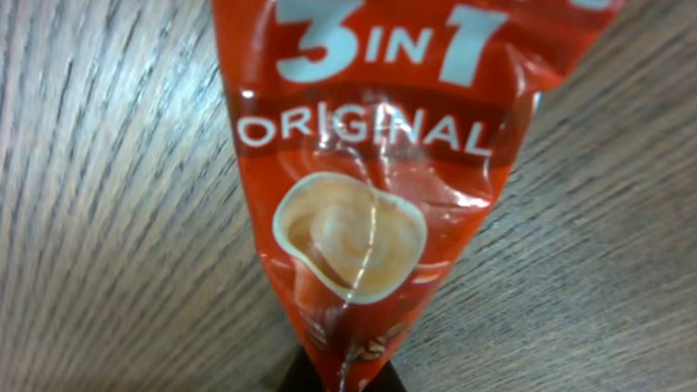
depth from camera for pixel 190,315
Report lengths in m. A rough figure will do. approx. 0.10 meters
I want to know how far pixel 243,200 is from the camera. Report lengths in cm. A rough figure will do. approx. 7 centimeters
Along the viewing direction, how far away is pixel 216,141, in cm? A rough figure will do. approx. 6 centimeters
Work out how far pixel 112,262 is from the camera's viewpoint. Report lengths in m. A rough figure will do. approx. 0.09 meters
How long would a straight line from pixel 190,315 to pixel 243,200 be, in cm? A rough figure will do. approx. 4 centimeters
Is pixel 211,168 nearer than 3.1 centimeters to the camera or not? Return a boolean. false
